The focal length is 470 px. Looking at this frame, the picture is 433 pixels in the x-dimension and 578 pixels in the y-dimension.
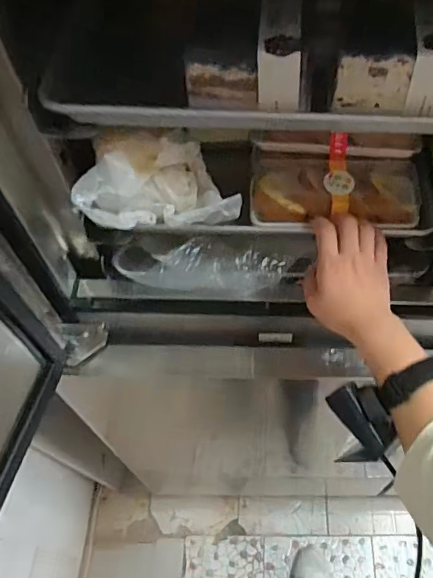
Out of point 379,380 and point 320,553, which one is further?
point 320,553

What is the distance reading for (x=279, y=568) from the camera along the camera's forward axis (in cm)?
113.5

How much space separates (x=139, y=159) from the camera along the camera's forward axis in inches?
20.85

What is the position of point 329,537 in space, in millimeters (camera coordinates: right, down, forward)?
(311, 687, 1181)

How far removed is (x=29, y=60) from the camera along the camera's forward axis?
43.7cm

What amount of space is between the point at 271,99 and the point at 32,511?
94.1cm

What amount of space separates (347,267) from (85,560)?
1.136 metres

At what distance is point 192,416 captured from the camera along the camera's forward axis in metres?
1.408

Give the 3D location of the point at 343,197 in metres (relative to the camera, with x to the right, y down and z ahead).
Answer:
(0.143, -0.097, 0.519)

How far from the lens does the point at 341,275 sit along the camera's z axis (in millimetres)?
460

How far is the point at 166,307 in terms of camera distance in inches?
24.52

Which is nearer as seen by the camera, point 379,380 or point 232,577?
point 379,380

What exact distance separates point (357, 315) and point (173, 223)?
21.7 cm

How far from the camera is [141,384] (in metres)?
1.441

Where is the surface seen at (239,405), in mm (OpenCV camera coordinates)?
(74, 361, 1393)

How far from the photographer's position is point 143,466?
137.0cm

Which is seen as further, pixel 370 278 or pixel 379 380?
pixel 370 278

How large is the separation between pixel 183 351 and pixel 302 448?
0.465 meters

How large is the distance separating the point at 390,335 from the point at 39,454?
34.20 inches

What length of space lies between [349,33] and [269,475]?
112.3 cm

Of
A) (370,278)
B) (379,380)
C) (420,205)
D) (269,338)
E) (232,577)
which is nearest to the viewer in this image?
(379,380)

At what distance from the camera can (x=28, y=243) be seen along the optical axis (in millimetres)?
501

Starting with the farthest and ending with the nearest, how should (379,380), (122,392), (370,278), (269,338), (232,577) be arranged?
(122,392), (232,577), (269,338), (370,278), (379,380)
